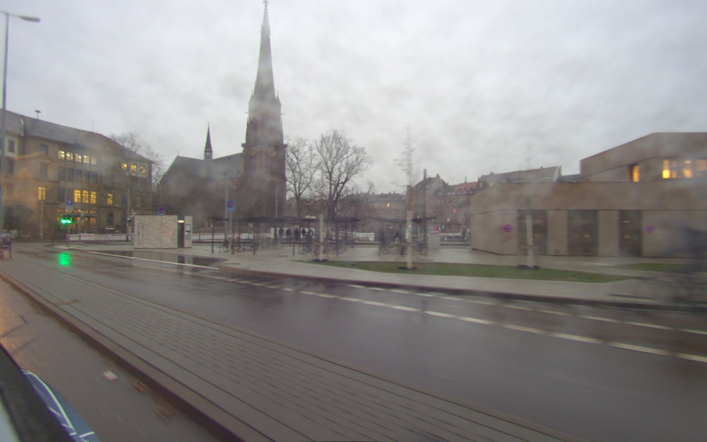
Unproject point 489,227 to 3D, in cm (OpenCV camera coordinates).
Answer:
(1016, 56, 2637)

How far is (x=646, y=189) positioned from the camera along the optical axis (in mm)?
22443

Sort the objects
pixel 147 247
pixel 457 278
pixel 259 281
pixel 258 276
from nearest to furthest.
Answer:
pixel 259 281 < pixel 457 278 < pixel 258 276 < pixel 147 247

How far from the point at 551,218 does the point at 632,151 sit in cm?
784

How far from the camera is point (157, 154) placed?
247 ft

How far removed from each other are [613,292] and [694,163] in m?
23.2

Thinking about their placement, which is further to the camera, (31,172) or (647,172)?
(31,172)

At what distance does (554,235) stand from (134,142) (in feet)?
256

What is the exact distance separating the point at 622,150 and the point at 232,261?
26932 mm

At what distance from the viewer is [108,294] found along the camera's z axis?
7668 millimetres

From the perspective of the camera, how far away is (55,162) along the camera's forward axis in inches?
3010

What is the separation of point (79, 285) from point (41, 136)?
292 feet

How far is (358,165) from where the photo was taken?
6971 centimetres

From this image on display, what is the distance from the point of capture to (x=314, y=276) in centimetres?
1179

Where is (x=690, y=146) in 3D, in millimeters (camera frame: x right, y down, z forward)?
(20752, -4342, 22229)

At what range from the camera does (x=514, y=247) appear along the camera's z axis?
76.4 feet

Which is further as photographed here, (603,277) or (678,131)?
(678,131)

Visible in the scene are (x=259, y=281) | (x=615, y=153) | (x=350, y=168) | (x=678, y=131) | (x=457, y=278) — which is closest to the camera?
(x=259, y=281)

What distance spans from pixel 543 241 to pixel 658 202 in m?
6.95

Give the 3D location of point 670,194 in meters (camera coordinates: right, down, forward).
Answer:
(19.36, -1.49, 22.06)

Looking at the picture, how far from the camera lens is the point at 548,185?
23181mm

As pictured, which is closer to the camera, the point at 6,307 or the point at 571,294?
the point at 6,307

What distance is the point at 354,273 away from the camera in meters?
13.1
